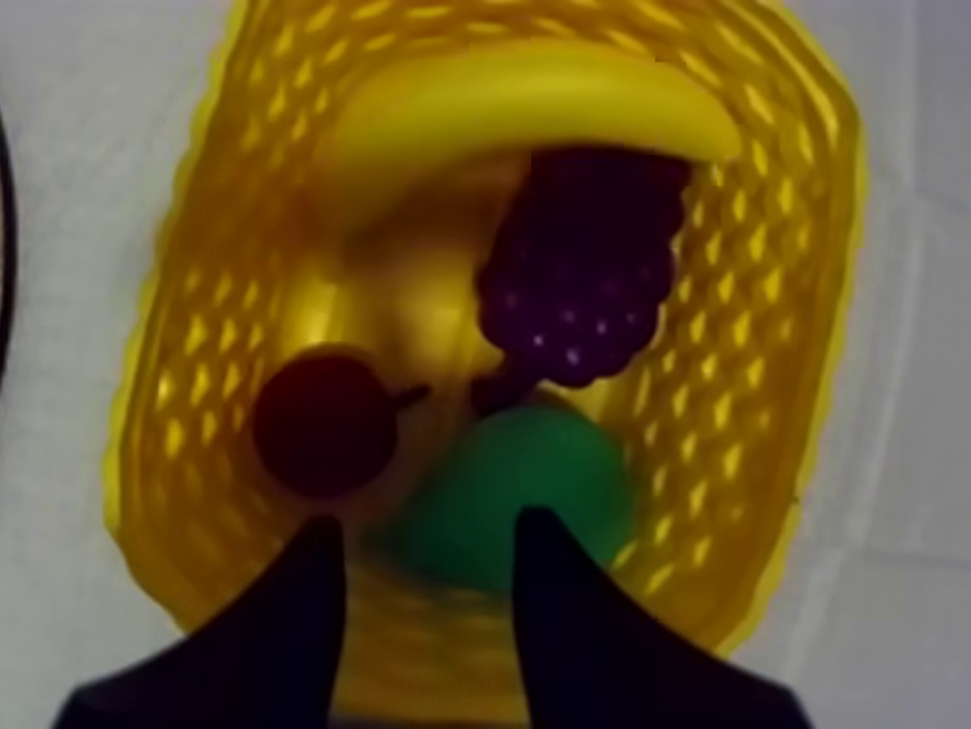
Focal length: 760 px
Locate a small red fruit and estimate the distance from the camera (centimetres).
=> (324,417), 24.8 cm
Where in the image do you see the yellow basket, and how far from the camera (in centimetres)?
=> (805,291), 20.6 cm
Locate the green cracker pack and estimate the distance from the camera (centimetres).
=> no green cracker pack visible
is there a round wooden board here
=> no
